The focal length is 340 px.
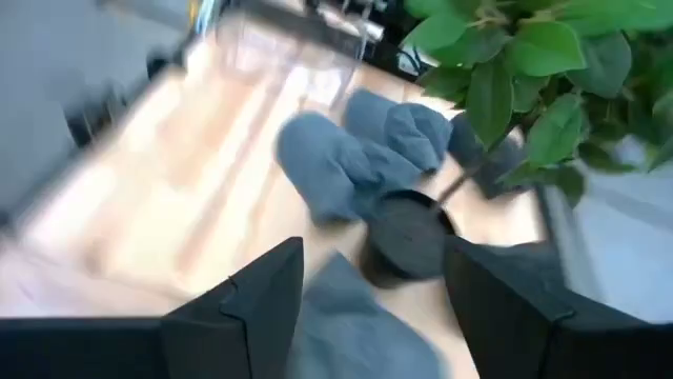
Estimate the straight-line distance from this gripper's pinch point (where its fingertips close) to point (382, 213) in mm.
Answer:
328

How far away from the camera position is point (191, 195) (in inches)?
18.09

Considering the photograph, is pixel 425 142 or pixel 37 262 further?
pixel 425 142

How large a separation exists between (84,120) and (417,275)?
45.6 cm

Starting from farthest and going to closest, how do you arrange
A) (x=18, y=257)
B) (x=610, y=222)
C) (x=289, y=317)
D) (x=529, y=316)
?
(x=610, y=222) → (x=18, y=257) → (x=289, y=317) → (x=529, y=316)

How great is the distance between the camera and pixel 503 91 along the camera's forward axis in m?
0.202

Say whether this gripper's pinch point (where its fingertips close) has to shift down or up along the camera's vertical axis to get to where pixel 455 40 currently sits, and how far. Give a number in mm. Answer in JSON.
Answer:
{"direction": "up", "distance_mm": 108}

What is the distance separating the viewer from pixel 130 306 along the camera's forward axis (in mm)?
358

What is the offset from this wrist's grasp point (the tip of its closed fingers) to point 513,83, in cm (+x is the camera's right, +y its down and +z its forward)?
(9.6, -8.4, 9.3)

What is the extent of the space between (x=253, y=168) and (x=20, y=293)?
11.66 inches

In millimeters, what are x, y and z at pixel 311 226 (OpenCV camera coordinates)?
(-37, 50, 483)

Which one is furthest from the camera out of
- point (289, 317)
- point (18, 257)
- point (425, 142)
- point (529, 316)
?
point (425, 142)

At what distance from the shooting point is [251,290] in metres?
0.069

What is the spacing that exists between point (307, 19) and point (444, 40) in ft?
1.962

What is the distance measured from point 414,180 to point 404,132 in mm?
93

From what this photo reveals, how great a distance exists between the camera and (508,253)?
1.749 feet

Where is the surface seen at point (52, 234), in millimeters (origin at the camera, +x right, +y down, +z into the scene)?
(-324, 48, 379)

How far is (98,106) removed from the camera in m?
0.441

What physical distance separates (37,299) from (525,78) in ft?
1.550

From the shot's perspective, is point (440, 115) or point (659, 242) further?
point (659, 242)

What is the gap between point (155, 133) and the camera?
0.502 meters

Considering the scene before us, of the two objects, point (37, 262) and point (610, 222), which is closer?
point (37, 262)

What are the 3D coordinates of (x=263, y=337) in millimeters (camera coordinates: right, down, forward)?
(-15, 29, 68)

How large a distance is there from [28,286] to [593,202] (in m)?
2.761

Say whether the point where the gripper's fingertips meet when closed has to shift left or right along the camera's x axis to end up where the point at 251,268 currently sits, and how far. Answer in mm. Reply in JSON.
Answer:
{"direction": "left", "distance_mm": 31}

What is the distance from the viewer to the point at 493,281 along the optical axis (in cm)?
7.4

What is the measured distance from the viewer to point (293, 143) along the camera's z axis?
0.527 metres
